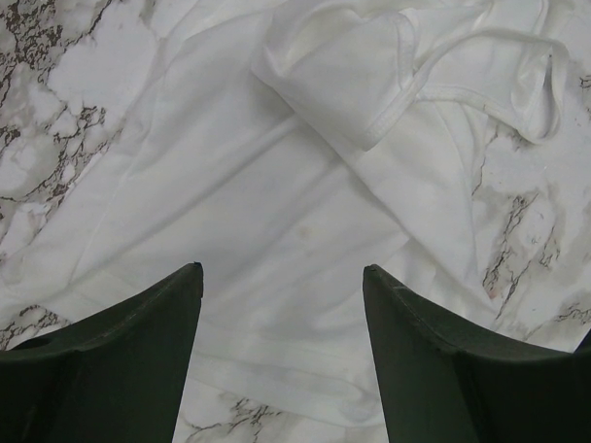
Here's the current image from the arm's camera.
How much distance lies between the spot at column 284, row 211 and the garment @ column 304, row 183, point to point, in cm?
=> About 2 centimetres.
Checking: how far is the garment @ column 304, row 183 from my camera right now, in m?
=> About 0.22 metres.
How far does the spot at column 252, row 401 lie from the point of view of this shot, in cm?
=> About 23 centimetres.
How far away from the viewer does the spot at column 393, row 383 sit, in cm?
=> About 11 centimetres.
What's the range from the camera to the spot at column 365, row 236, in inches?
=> About 9 inches.
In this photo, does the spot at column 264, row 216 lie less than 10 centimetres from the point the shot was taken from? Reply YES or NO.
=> NO.
